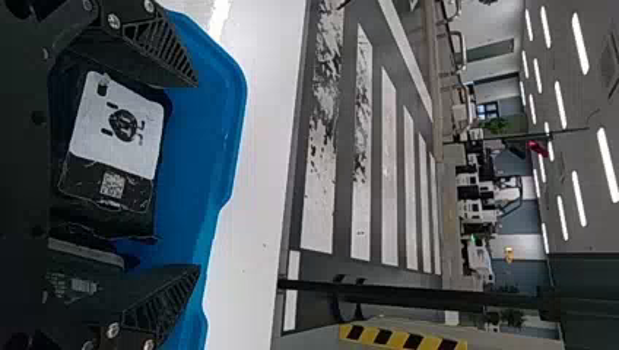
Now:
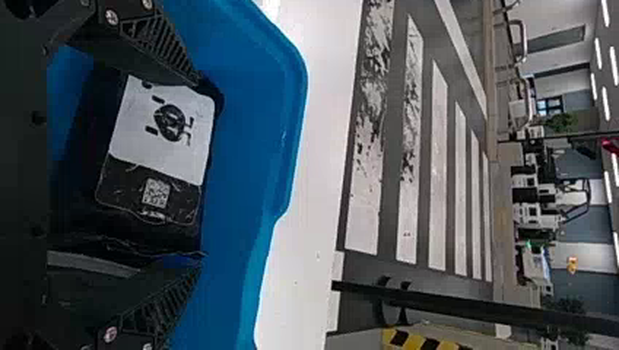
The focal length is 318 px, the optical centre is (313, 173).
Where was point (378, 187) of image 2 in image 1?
[332, 188]
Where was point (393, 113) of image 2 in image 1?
[344, 116]
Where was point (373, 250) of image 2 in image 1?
[328, 248]
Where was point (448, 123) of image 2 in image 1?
[397, 126]
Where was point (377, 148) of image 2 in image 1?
[330, 150]
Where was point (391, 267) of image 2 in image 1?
[346, 265]
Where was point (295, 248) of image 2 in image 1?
[242, 238]
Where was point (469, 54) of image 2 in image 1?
[415, 62]
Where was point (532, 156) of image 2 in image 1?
[473, 156]
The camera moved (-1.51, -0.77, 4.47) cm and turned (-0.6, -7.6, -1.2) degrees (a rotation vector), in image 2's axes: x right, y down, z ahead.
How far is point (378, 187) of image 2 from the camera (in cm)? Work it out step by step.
Same point in image 1: (332, 188)
Lens distortion: small
Without the rotation = (332, 188) rotated by (0.6, 7.6, 1.2) degrees = (375, 186)
Disparity in x = 375 − 378 = -3 px, too small to triangulate
Estimated depth ≈ 214.5 cm
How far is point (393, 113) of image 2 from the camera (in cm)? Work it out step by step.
Same point in image 1: (344, 116)
Lens distortion: small
Without the rotation = (344, 116) rotated by (0.6, 7.6, 1.2) degrees = (389, 112)
Disparity in x = 389 − 393 = -4 px, too small to triangulate
Estimated depth ≈ 244.8 cm
